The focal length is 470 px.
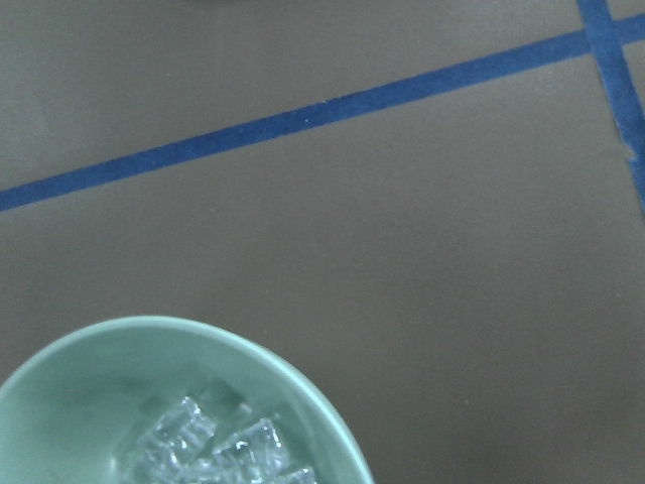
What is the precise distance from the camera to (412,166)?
0.18 meters

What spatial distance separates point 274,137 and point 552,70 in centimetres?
11.0

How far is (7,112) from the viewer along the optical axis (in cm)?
22.6

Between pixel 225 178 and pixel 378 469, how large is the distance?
12.8 cm

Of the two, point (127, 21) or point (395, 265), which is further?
point (127, 21)

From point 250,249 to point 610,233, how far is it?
0.13m

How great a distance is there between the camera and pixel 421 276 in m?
0.17

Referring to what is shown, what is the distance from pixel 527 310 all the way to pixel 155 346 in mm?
127

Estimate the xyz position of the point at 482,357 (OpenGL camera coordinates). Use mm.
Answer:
(56, -42, -166)

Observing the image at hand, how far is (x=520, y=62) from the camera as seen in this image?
0.578 feet

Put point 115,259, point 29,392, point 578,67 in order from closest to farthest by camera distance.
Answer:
point 29,392 < point 578,67 < point 115,259

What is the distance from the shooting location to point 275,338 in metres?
0.18

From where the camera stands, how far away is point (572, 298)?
16.2 cm

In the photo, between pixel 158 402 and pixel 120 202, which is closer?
pixel 158 402

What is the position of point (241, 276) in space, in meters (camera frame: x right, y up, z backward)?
(-0.033, -0.015, -0.189)

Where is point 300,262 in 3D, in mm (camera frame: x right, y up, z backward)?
(-9, -9, -185)

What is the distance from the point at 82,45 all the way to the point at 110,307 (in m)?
0.12

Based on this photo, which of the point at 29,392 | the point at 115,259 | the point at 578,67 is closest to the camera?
the point at 29,392

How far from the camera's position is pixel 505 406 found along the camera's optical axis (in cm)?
16.2

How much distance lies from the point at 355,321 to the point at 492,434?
0.06m

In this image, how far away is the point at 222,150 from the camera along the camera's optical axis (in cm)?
19.8

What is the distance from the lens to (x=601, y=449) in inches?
6.08
